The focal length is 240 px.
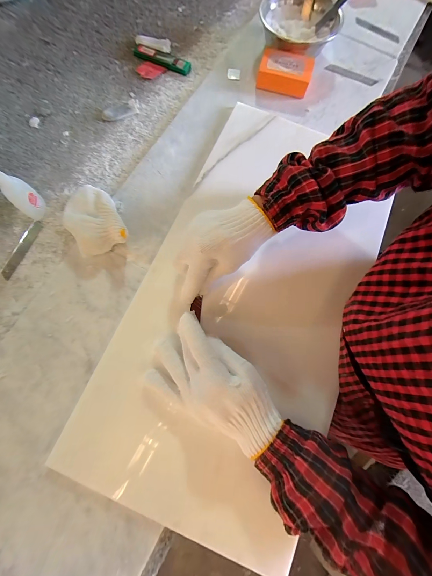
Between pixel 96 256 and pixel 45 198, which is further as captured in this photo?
pixel 45 198

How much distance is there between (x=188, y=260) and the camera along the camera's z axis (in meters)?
0.287

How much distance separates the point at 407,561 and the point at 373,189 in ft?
1.069

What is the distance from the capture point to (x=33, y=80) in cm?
45.8

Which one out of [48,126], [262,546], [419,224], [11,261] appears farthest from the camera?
[48,126]

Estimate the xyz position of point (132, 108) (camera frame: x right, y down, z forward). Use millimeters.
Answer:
(-153, -332, 437)

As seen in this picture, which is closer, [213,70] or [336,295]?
[336,295]

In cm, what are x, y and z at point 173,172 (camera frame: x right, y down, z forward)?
(-7.1, -19.3, 39.6)

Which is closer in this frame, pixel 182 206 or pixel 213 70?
pixel 182 206

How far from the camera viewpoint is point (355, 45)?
0.473 meters

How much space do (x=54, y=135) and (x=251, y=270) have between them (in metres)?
0.431

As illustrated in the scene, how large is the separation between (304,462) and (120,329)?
26.4cm

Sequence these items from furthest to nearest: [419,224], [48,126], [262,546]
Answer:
[48,126] > [262,546] > [419,224]

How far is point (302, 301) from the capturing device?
33.8cm

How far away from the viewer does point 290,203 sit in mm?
266

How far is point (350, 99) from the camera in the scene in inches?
17.22

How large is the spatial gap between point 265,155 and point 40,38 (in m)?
0.542

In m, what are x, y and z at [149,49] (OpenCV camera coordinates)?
(-0.132, -0.472, 0.467)

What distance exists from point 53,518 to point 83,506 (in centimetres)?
3.5

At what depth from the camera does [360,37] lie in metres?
0.484

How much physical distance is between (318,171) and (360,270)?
0.574ft

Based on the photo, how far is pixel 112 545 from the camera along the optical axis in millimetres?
268

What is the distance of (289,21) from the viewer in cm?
45.1
